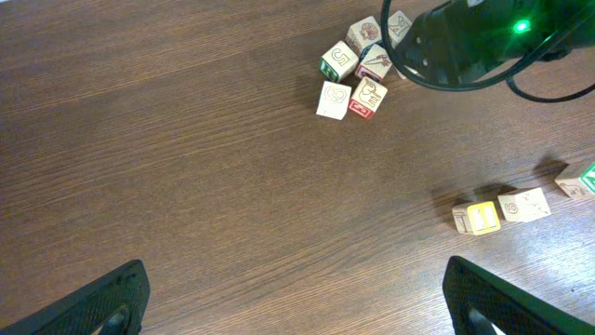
line length the spot at pixel (x=229, y=230) to the spot at pixel (x=181, y=31) (cm): 24.4
line length the spot at pixel (x=294, y=208) to the spot at pixel (x=297, y=90) (cm): 13.8
line length the spot at pixel (x=580, y=112) to the spot at pixel (x=565, y=85) (cm): 3.7
